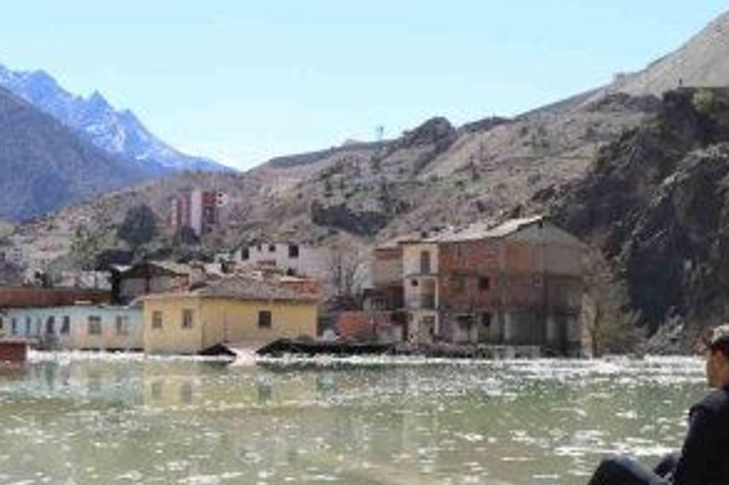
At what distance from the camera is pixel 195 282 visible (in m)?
80.3

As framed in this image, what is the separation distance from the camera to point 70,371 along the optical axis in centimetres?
4801

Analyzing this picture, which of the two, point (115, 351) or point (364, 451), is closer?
point (364, 451)

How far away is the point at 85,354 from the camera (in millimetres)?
75007

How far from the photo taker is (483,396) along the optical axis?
97.1 ft

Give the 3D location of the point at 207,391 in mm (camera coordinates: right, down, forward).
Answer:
(-3915, 3759, 31623)

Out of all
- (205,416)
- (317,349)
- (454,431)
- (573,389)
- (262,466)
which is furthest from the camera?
(317,349)

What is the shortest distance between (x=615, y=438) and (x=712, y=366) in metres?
10.2

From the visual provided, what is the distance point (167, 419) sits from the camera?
21.4 m

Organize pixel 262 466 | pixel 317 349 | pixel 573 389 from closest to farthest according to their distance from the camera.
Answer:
pixel 262 466, pixel 573 389, pixel 317 349

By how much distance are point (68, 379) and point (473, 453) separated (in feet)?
90.1

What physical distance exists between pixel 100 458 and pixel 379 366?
4128cm

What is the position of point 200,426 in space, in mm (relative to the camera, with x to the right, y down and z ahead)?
(-2543, 2868, 19551)

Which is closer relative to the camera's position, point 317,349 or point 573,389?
point 573,389

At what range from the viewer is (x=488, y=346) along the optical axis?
255 feet

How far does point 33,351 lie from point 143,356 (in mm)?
12522

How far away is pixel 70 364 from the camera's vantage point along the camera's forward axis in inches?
2290

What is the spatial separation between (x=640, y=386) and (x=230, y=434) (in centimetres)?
2091

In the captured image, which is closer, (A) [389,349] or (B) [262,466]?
(B) [262,466]

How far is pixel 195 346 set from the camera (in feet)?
234

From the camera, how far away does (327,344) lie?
7242 cm

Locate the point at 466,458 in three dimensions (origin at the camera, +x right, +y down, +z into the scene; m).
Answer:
(1.18, 2.52, 14.41)

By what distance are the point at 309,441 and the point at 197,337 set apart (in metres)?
55.5
